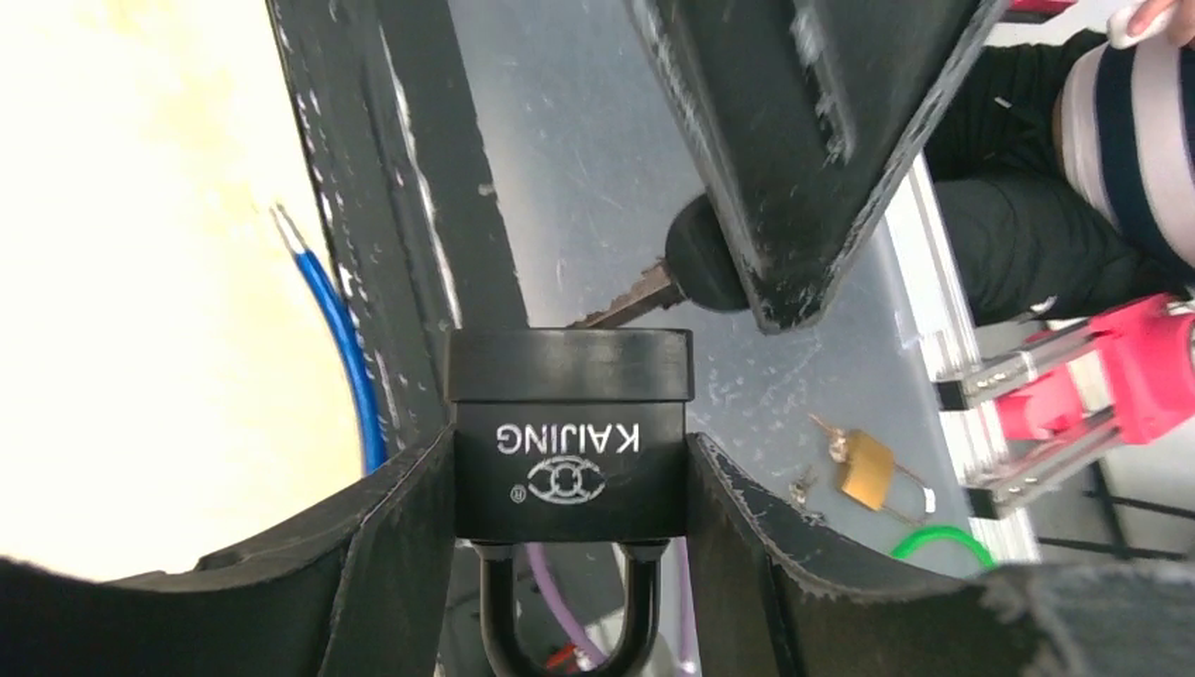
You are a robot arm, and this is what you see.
Prompt: Which direction on screen, down or up, brings the black padlock to the key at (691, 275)?
Response: up

Prompt: Check this for me: is the black padlock wider than 0.026 metres? Reply YES or NO.
Response: YES

